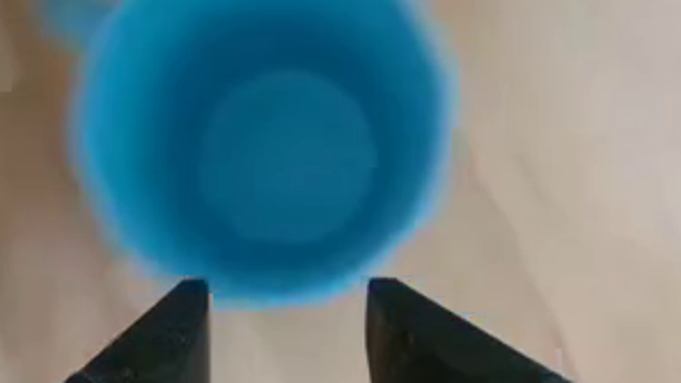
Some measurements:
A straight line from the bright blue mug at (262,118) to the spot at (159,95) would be 0.052 m long.
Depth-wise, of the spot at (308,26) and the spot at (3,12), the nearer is the spot at (308,26).
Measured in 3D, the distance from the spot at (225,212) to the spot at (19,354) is 0.094 m.
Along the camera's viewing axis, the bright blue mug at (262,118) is 0.265 m out.
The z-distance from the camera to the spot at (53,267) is 0.264 m.
